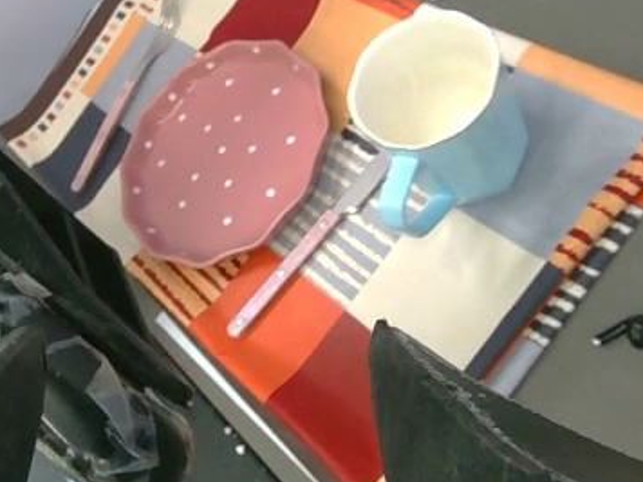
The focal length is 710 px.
how wide the pink dotted plate is? Roughly is fine. Roughly 19 cm.
Judging from the image, how far is the earbud at 642,329 from the pink dotted plate at 223,154? Roughly is fine. Roughly 32 cm.
Tell me which of the earbud at 642,329 and the pink dotted plate is more distant from the lens. The pink dotted plate.
